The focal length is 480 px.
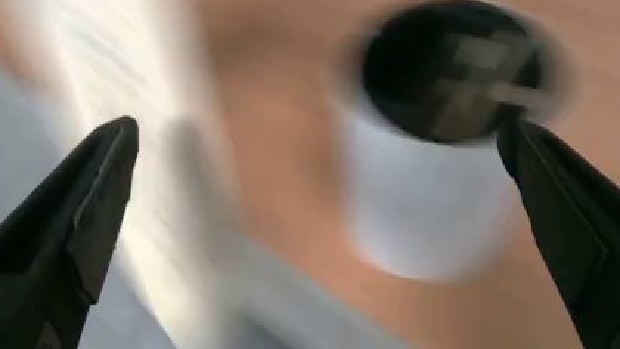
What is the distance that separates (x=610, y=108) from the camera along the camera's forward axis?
0.566m

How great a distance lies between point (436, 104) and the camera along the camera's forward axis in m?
0.326

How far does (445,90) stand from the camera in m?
0.333

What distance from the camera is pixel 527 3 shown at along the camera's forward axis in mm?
675

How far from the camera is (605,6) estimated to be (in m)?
0.646

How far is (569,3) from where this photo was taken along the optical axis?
2.162ft

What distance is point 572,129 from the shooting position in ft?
1.821

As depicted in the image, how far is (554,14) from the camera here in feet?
2.150

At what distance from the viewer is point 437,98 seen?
0.329m
